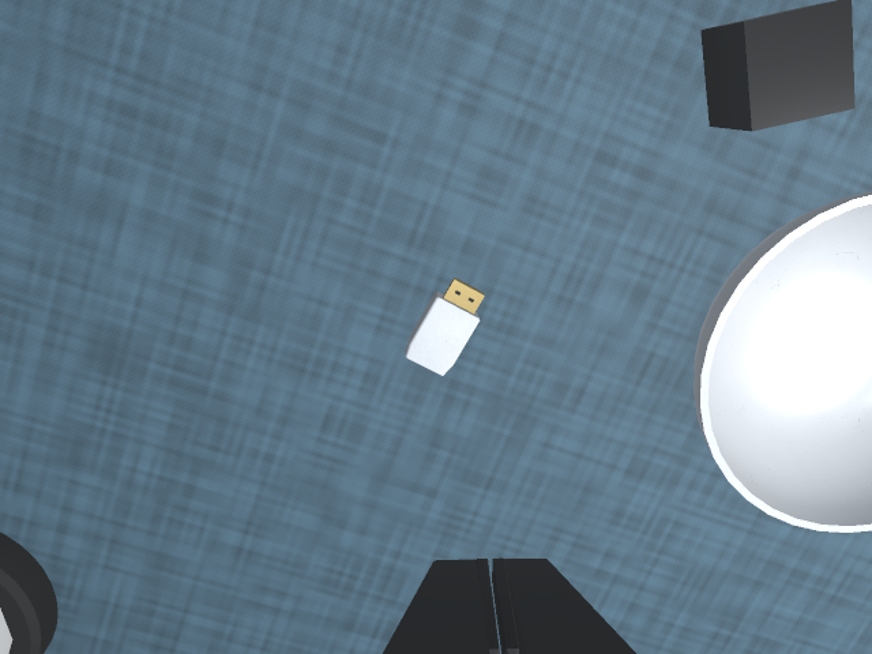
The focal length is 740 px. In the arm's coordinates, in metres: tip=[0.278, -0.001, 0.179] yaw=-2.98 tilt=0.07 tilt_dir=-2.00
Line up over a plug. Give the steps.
Plug: pixel (444, 327)
Spot straight below the gripper: (431, 285)
Gap right in the image ≈ 0.005 m
Gap up in the image ≈ -0.015 m
Image right, in the arm's axes = (cos(yaw), sin(yaw)) = (cos(-2.98), sin(-2.98)) = (-0.987, -0.161)
Image up, in the arm's axes = (-sin(yaw), cos(yaw)) = (0.161, -0.987)
Move = gap right * image right + gap up * image up = 0.005 * (-0.987, -0.161) + (-0.015) * (0.161, -0.987) = (-0.007, 0.014) m
Goal = tip + move = (0.278, -0.001) + (-0.007, 0.014) = (0.271, 0.013) m
Length of the move = sqrt((-0.007)^2 + 0.014^2) = 0.016 m
Already lined up (within 0.02 m)? 0.016 < 0.02, so yes
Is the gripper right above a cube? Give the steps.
Cube: pixel (780, 67)
Spot straight below the gripper: (431, 285)
Gap right in the image ≈ 0.115 m
Gap up in the image ≈ 0.080 m
Image right, in the arm's axes = (cos(yaw), sin(yaw)) = (cos(-2.98), sin(-2.98)) = (-0.987, -0.161)
Image up, in the arm's axes = (-sin(yaw), cos(yaw)) = (0.161, -0.987)
Move = gap right * image right + gap up * image up = 0.115 * (-0.987, -0.161) + 0.080 * (0.161, -0.987) = (-0.101, -0.097) m
Goal = tip + move = (0.278, -0.001) + (-0.101, -0.097) = (0.177, -0.098) m
Length of the move = sqrt((-0.101)^2 + (-0.097)^2) = 0.140 m
Lined up (within 0.02 m)? 0.140 >= 0.02, so no
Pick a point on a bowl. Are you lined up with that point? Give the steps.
Bowl: pixel (860, 361)
Spot straight below the gripper: (431, 285)
Gap right in the image ≈ 0.181 m
Gap up in the image ≈ -0.038 m
Image right, in the arm's axes = (cos(yaw), sin(yaw)) = (cos(-2.98), sin(-2.98)) = (-0.987, -0.161)
Image up, in the arm's axes = (-sin(yaw), cos(yaw)) = (0.161, -0.987)
Move = gap right * image right + gap up * image up = 0.181 * (-0.987, -0.161) + (-0.038) * (0.161, -0.987) = (-0.185, 0.008) m
Goal = tip + move = (0.278, -0.001) + (-0.185, 0.008) = (0.093, 0.007) m
Length of the move = sqrt((-0.185)^2 + 0.008^2) = 0.185 m
Lined up (within 0.02 m)? 0.185 >= 0.02, so no
